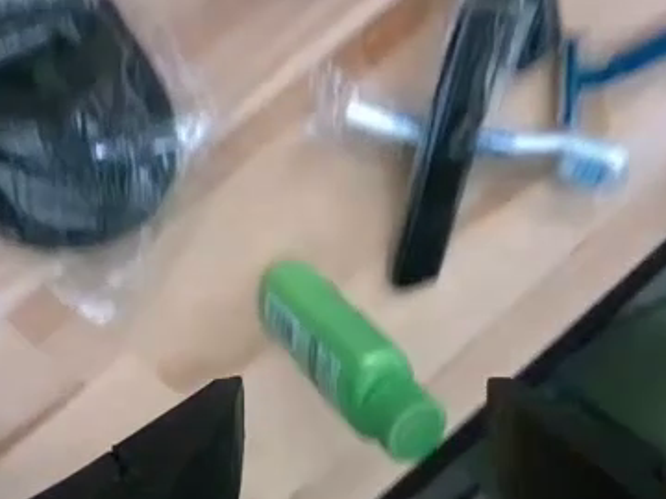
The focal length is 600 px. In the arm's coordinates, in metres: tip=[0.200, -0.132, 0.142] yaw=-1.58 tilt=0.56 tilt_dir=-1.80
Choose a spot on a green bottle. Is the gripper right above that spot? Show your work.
Green bottle: pixel (350, 361)
Going straight down, the gripper lands at: (133, 208)
Gap right in the image: about 0.046 m
Gap up in the image: about -0.042 m
Image right, in the arm's axes = (cos(yaw), sin(yaw)) = (cos(-1.58), sin(-1.58)) = (-0.009, -1.000)
Image up, in the arm's axes = (-sin(yaw), cos(yaw)) = (1.000, -0.009)
Move = gap right * image right + gap up * image up = 0.046 * (-0.009, -1.000) + (-0.042) * (1.000, -0.009) = (-0.042, -0.046) m
Target = tip + move = (0.200, -0.132) + (-0.042, -0.046) = (0.158, -0.178) m
Distance to move = sqrt((-0.042)^2 + (-0.046)^2) = 0.062 m
Lined up (within 0.02 m)? 0.062 >= 0.02, so no
